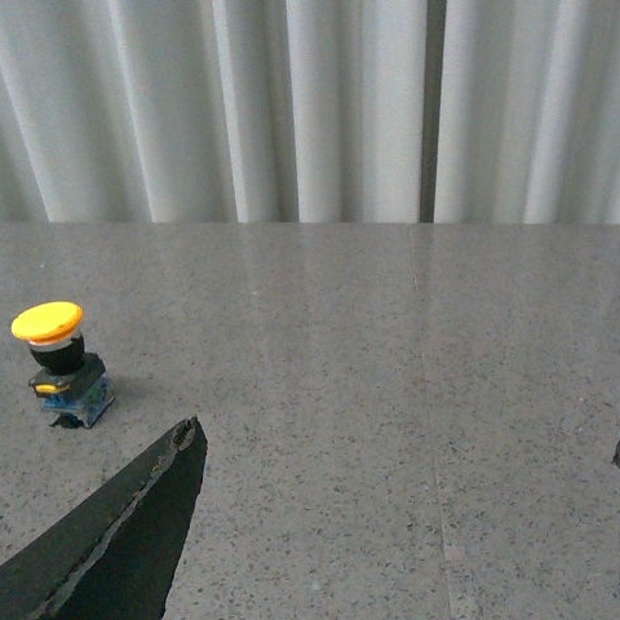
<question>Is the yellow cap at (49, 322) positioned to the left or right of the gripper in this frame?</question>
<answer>left</answer>
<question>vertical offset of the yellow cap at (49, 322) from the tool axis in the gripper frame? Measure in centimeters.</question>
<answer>down: 9</answer>
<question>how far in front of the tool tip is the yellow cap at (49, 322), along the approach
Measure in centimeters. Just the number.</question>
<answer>18</answer>
